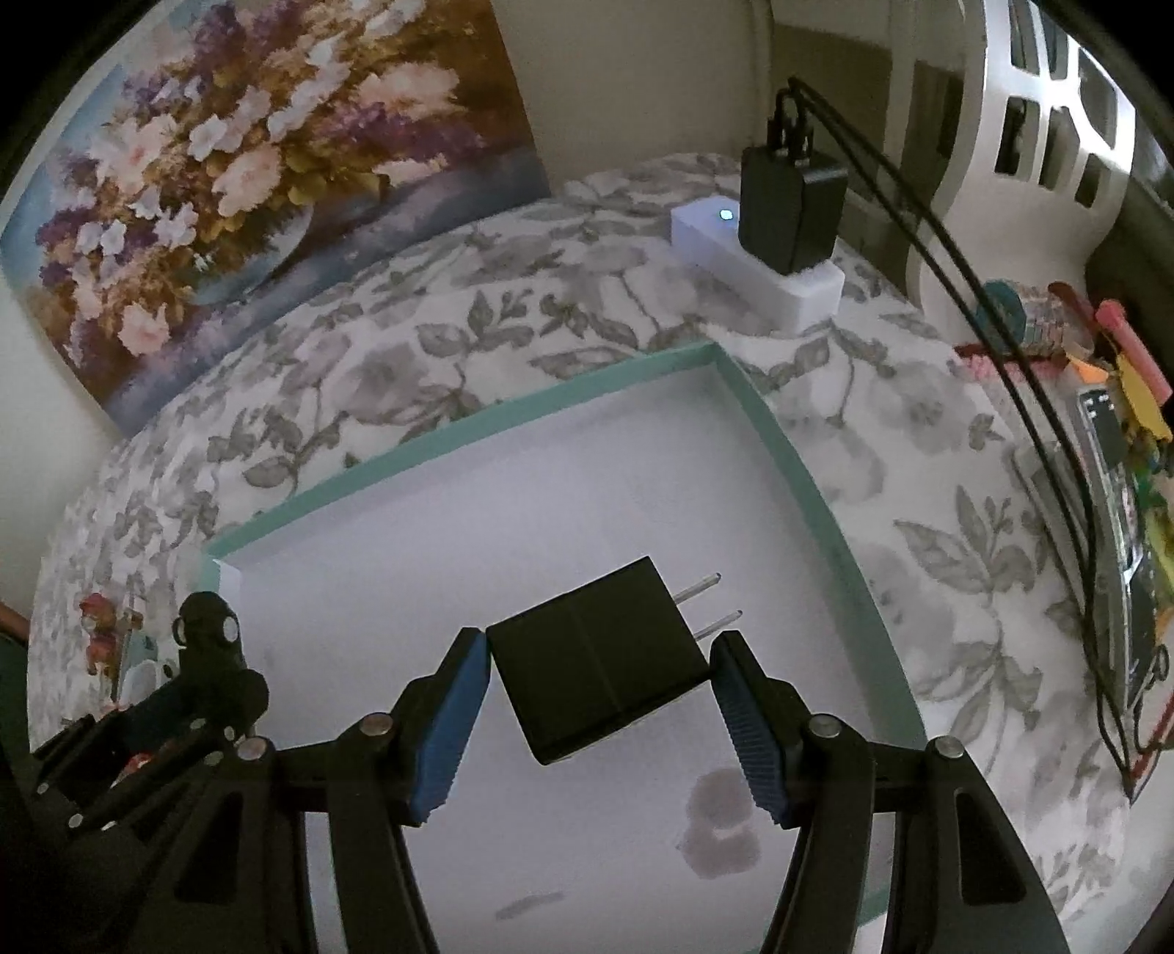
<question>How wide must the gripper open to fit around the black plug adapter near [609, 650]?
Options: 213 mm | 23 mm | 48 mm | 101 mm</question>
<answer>48 mm</answer>
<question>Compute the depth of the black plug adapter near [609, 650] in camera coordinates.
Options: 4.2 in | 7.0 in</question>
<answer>4.2 in</answer>
